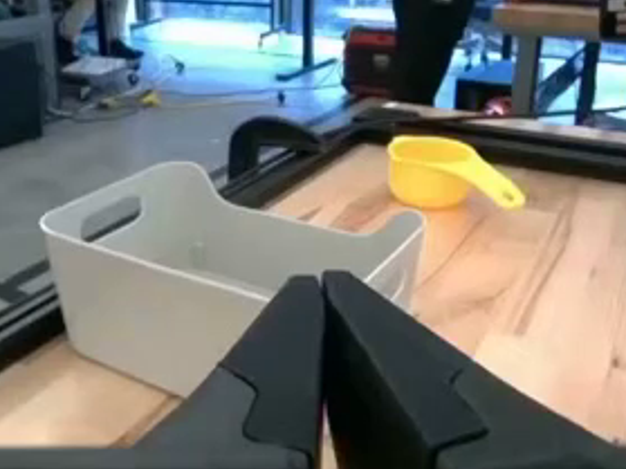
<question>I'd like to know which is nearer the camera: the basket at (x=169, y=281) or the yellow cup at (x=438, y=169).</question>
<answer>The basket</answer>
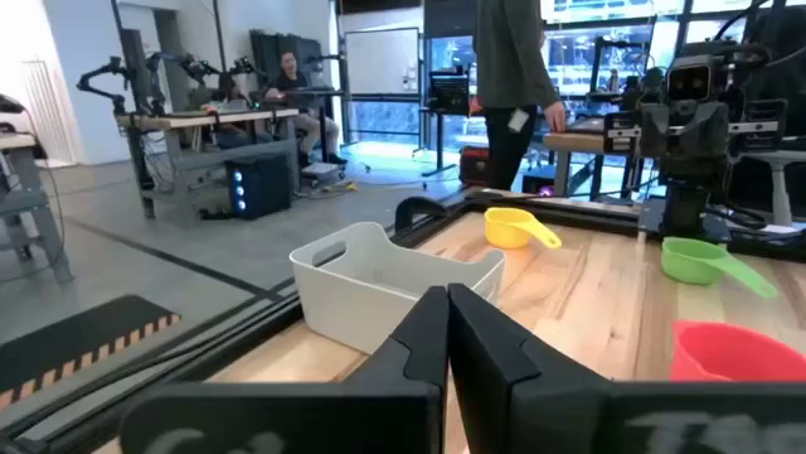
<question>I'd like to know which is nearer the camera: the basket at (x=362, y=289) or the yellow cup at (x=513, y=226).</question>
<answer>The basket</answer>
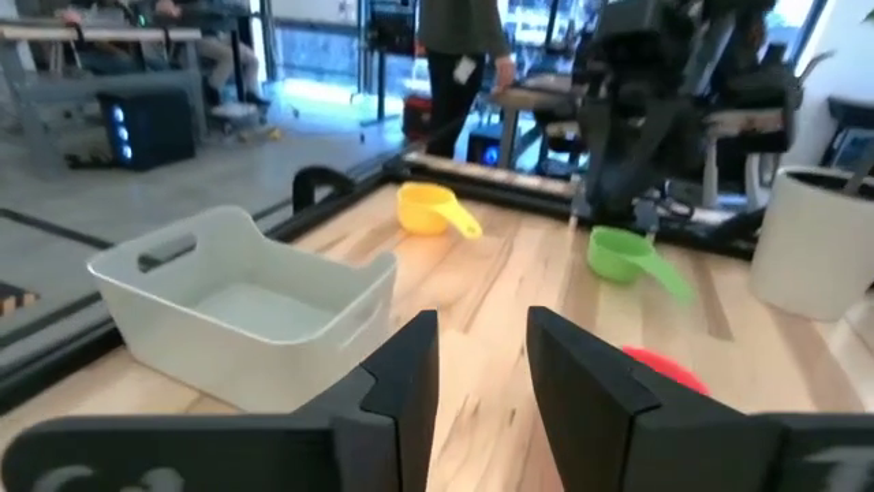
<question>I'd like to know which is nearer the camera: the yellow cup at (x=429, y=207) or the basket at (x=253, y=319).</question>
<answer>The basket</answer>
